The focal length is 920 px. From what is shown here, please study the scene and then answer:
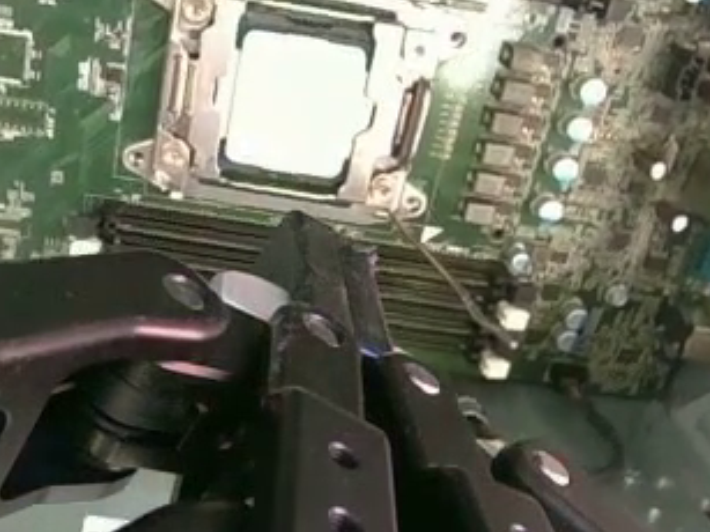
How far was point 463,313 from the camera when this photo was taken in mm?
339

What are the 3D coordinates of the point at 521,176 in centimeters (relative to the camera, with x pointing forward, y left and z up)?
(32.1, -5.6, 3.0)

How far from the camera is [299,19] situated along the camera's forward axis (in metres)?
0.287

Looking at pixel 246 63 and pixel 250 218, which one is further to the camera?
pixel 250 218

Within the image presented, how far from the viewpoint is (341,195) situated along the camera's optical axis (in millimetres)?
309

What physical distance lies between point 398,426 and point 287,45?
0.636 ft

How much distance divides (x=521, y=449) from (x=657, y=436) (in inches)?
8.40

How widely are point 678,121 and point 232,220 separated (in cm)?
15.3

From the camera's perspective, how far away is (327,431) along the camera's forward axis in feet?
0.311

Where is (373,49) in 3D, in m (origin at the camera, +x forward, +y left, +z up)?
(0.291, -0.005, 0.067)

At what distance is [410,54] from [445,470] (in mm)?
210

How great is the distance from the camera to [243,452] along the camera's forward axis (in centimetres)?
10.1

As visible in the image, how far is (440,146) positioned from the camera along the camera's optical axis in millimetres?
314

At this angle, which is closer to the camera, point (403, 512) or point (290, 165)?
point (403, 512)

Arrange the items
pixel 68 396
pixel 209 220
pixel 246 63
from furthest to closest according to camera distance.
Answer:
pixel 209 220 → pixel 246 63 → pixel 68 396

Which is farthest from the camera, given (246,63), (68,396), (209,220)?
(209,220)

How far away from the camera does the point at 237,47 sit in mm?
286

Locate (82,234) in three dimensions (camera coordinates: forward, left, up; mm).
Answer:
(293, 89, 10)

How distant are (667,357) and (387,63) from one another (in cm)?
15.7

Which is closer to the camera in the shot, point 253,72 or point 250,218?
point 253,72

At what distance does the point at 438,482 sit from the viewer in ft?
0.338

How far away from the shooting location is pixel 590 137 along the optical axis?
1.041ft

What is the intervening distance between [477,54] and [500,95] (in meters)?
0.015
